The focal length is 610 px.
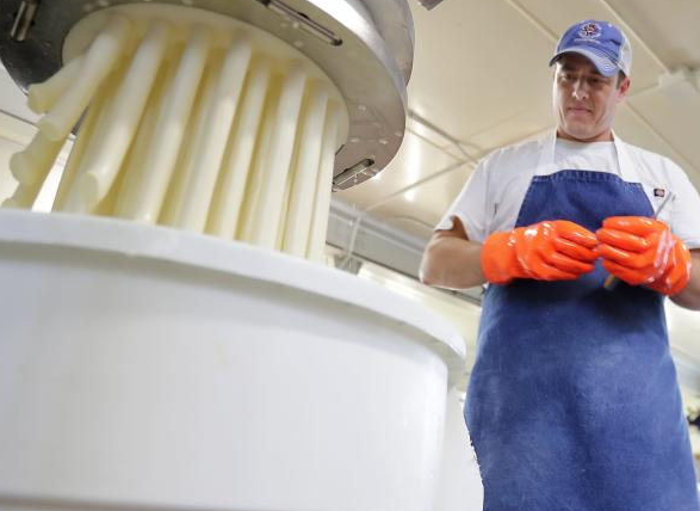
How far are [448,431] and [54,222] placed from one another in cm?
25

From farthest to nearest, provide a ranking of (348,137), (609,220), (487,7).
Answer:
1. (487,7)
2. (609,220)
3. (348,137)

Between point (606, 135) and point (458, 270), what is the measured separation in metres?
0.34

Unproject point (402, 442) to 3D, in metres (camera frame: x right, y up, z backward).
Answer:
(0.02, -0.08, -0.28)

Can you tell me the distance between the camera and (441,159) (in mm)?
3030

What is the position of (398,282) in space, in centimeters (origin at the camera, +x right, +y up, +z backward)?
(33, -18, -420)

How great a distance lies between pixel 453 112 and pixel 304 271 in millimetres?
2554

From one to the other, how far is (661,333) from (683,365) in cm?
687

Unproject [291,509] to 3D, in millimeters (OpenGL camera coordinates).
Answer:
(-23, -97, -236)

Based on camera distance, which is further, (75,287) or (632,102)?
(632,102)

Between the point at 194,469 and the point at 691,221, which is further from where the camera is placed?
the point at 691,221

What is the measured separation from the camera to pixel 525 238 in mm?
760

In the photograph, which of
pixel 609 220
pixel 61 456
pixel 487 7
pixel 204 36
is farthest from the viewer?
pixel 487 7

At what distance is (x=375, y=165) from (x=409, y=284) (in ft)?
12.1

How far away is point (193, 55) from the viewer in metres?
0.40

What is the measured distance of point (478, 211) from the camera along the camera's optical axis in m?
0.93

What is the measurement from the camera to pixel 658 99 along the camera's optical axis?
250cm

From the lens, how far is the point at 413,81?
2491mm

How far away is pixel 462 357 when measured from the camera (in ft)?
1.13

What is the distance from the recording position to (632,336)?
2.52 ft

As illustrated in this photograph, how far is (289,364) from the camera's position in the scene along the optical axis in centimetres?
24

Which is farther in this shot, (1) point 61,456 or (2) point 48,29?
(2) point 48,29

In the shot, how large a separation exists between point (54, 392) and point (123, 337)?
0.03 meters
